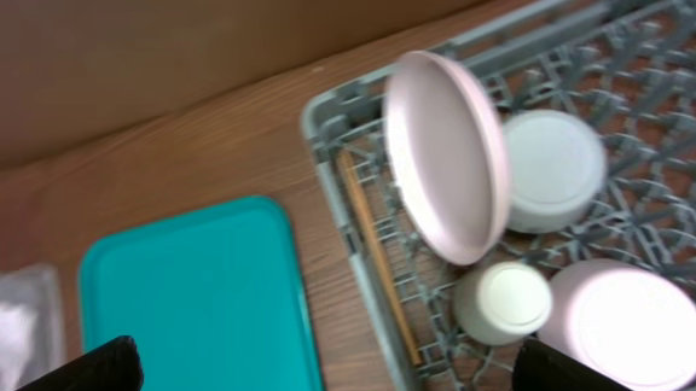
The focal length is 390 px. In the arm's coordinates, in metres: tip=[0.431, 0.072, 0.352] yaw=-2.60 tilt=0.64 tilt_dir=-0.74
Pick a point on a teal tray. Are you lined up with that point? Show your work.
Teal tray: pixel (190, 279)
Where the gripper would land if lowered straight down: (392, 303)
Gap right in the image ≈ -0.257 m
Gap up in the image ≈ 0.025 m
Image right, in the arm's axes = (cos(yaw), sin(yaw)) = (cos(-2.60), sin(-2.60)) = (-0.857, -0.516)
Image up, in the arm's axes = (-sin(yaw), cos(yaw)) = (0.516, -0.857)
Move = gap right · image right + gap up · image up = -0.257 · (-0.857, -0.516) + 0.025 · (0.516, -0.857) = (0.233, 0.111) m
Target = tip + move = (0.431, 0.072) + (0.233, 0.111) = (0.664, 0.183) m
Distance to move = √(0.233² + 0.111²) = 0.258 m
Lined up (within 0.02 m)? 0.258 ≥ 0.02, so no
